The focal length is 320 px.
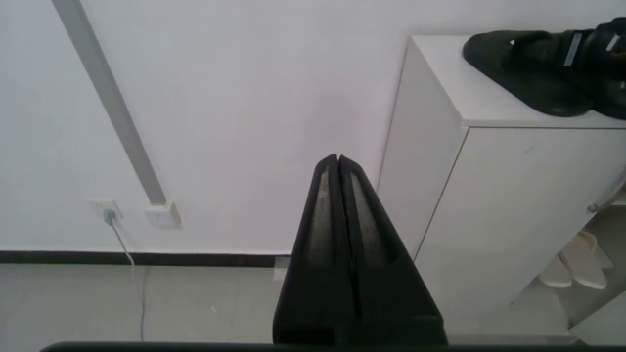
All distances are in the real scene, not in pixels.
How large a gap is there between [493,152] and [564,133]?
7.3 centimetres

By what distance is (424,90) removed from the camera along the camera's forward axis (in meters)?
0.467

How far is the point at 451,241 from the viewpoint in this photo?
0.483 metres

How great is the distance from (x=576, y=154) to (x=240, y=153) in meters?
0.586

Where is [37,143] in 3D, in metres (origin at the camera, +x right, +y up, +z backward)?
(-0.605, 0.084, -0.714)

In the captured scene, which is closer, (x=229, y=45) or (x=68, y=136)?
(x=229, y=45)

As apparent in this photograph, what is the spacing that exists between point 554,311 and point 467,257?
1.726 feet

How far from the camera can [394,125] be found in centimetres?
63.0

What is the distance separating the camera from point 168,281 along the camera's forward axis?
1.005 meters

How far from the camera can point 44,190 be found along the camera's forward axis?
0.819 metres

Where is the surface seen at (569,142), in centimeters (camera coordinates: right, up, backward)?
(28.9, 4.3, -35.5)

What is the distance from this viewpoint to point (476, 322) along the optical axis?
733 mm

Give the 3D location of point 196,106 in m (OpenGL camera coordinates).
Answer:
(-0.227, 0.149, -0.641)

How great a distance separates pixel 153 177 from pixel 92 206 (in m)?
0.235

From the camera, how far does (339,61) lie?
57.9 cm

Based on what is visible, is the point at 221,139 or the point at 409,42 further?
the point at 221,139

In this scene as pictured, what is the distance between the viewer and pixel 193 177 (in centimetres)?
77.4

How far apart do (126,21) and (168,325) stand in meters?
0.789

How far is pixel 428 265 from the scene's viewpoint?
0.533m

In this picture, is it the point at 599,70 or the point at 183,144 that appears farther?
the point at 183,144

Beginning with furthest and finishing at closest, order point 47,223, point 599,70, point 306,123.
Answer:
point 47,223 → point 306,123 → point 599,70

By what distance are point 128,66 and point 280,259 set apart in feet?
2.191

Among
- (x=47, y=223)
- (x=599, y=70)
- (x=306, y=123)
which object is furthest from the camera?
(x=47, y=223)
